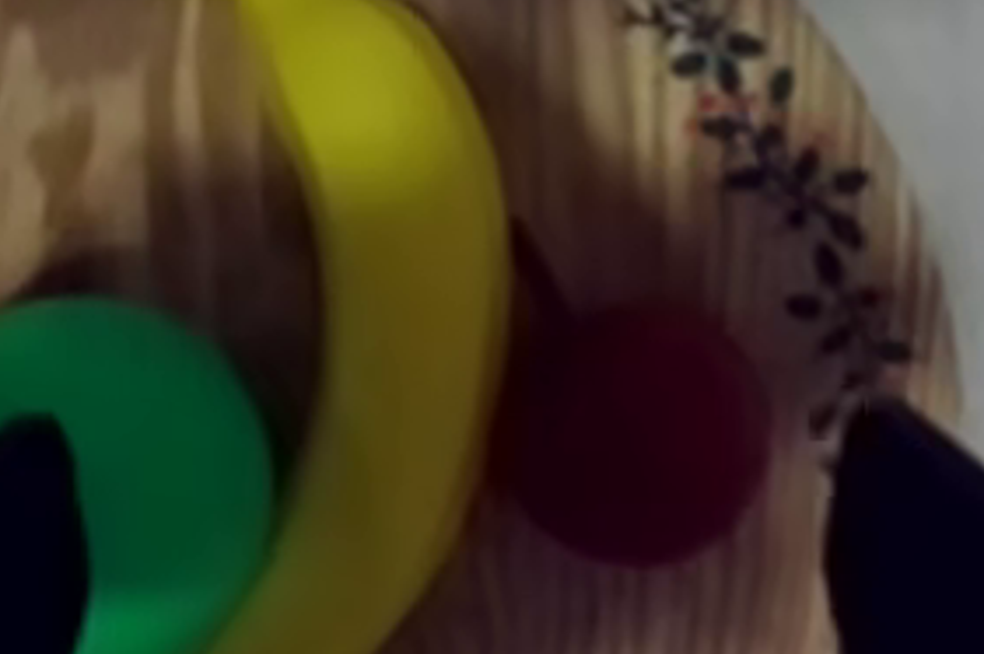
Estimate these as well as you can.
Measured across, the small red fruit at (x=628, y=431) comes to 2 in.
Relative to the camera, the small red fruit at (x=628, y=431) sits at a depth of 9 in.
